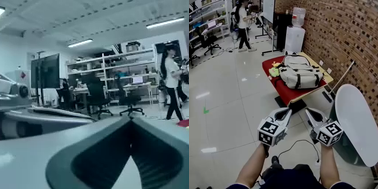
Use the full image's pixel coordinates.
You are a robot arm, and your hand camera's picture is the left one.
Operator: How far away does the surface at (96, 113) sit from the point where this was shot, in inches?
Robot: About 164 in.
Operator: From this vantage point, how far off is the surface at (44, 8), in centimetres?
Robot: About 301 cm.
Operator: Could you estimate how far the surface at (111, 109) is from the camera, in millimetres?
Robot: About 4473 mm.
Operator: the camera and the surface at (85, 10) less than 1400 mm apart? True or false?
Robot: False.
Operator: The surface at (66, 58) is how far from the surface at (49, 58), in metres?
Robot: About 2.72 m.
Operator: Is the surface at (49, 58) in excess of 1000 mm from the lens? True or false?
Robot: True.
